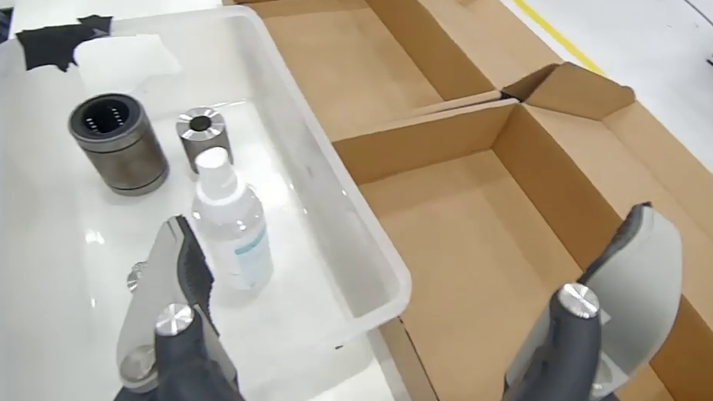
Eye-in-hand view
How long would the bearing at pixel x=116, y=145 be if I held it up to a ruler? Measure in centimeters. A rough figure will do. 8 centimeters.
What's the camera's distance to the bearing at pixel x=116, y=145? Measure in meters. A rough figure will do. 0.26 meters.
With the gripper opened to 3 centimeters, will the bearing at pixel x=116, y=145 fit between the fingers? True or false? False.
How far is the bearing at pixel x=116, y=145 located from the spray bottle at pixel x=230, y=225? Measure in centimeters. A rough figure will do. 13 centimeters.
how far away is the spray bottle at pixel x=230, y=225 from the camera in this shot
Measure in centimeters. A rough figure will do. 21 centimeters.
